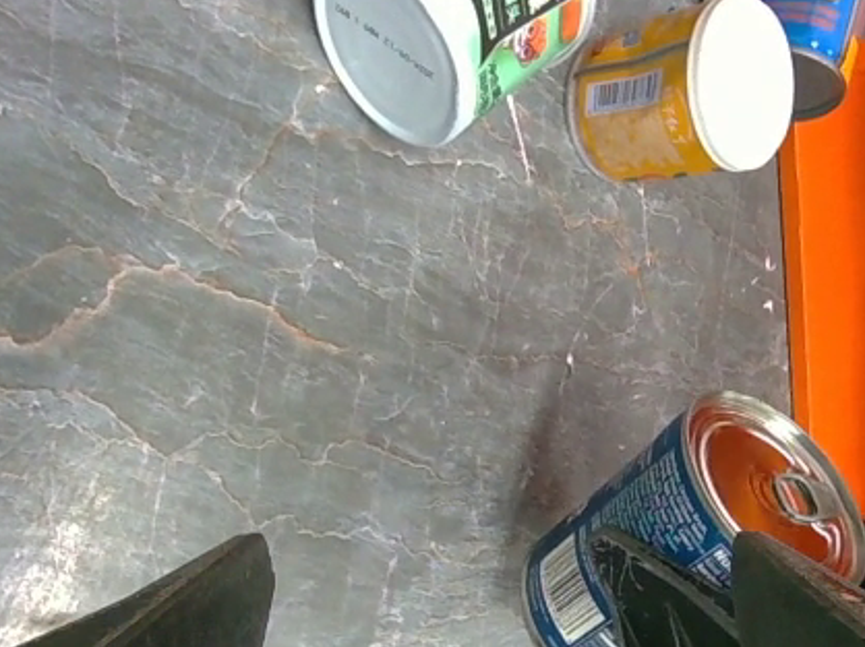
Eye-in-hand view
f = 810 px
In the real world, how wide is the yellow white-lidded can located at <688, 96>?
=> Approximately 6.2 centimeters
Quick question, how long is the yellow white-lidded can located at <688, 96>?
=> Approximately 9.3 centimeters
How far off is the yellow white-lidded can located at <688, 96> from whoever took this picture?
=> Approximately 30.7 centimeters
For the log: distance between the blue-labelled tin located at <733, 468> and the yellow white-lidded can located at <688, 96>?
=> Approximately 14.5 centimeters
